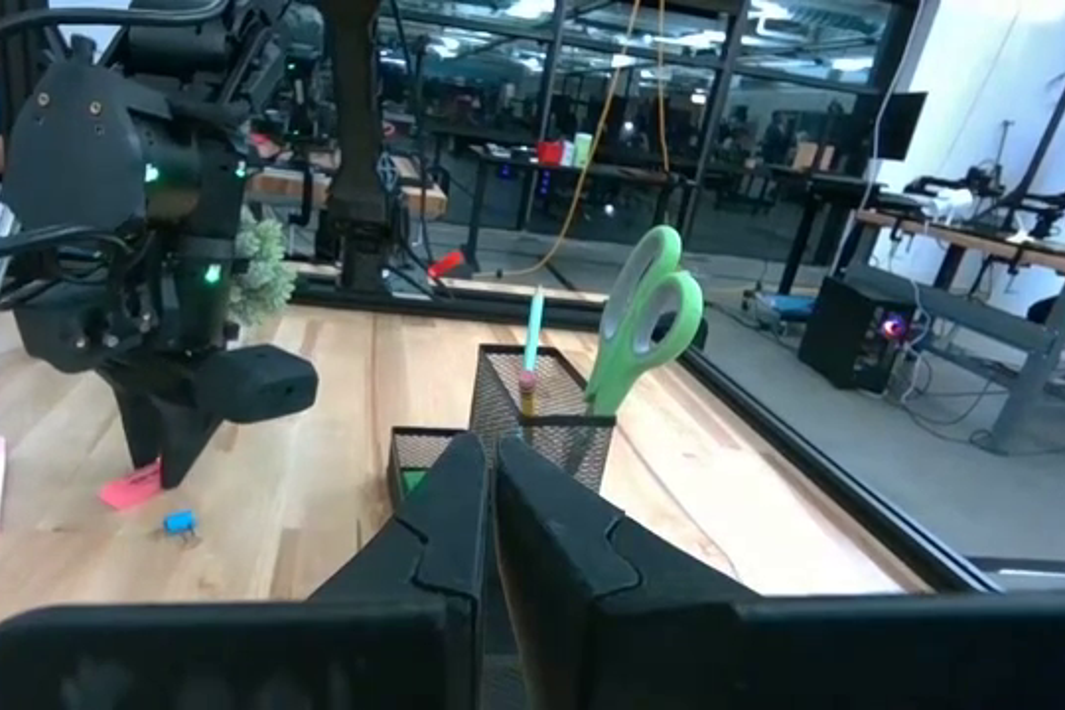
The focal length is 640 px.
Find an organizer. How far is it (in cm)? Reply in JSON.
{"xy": [565, 432], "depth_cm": 32.7}
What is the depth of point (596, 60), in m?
3.982
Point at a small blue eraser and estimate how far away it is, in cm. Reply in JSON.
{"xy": [178, 523], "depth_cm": 35.3}
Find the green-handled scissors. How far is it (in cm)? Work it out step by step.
Position in the image: (655, 288)
Edges: (608, 415), (681, 249)
Size in pixels = sqrt((681 - 608)^2 + (415 - 249)^2) = 181 px
Physical size ≈ 9.1 cm
Distance from the camera = focal length * physical size / size in pixels = 640 * 9.1 / 181 = 32.2 cm
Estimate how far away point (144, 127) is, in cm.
26.9
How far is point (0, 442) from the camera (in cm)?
37.9
